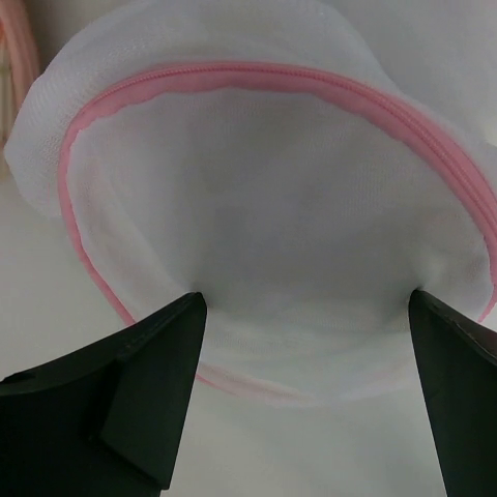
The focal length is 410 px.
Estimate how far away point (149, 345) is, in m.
0.097
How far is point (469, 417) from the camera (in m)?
0.093
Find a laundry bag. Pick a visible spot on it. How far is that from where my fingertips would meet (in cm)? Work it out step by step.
Where the fingertips would meet: pixel (306, 301), depth ≈ 14.9 cm
Laundry bag: pixel (228, 150), depth ≈ 12.0 cm
Forward = object depth − fingertip depth = 12.0 − 14.9 = -2.9 cm
Right of the fingertips ≈ -2.3 cm
Down from the fingertips ≈ -4.8 cm
Distance = √(forward² + right² + down²) = √((-2.9)² + (-2.3)² + (-4.8)²) = 6.1 cm
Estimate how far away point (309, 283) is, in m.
0.139
